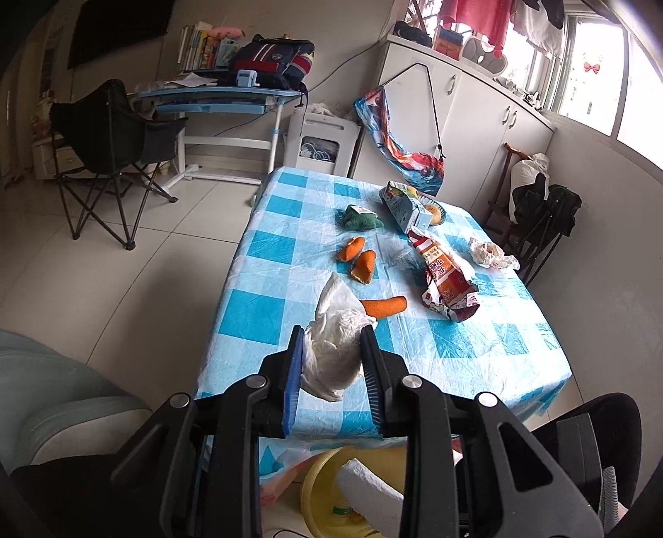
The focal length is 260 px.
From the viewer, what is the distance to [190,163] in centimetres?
143.6

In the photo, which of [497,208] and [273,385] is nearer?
[273,385]

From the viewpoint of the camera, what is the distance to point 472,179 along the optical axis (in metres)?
1.291

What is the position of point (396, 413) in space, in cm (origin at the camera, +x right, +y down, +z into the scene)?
(2.0, 4.4, 6.7)

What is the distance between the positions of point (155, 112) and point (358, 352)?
1.681 m

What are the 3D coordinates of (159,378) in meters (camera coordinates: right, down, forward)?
(-0.444, 0.285, 0.513)

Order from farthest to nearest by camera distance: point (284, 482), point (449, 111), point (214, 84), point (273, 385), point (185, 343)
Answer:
point (449, 111), point (214, 84), point (185, 343), point (284, 482), point (273, 385)

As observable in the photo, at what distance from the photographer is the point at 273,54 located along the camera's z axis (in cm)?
76.6

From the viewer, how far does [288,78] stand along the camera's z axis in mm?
849

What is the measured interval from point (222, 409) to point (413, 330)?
23.5 centimetres

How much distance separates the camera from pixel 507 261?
385mm

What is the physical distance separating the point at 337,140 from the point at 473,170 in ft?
2.657

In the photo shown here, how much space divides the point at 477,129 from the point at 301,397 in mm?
1509

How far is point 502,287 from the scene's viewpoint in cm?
36.6

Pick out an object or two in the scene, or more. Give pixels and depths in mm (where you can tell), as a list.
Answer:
- window (588, 70)
- crumpled white bag (331, 352): 110 mm

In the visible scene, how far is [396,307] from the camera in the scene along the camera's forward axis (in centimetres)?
26.6

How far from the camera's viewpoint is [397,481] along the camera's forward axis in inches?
14.11

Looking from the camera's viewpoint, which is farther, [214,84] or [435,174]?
[435,174]
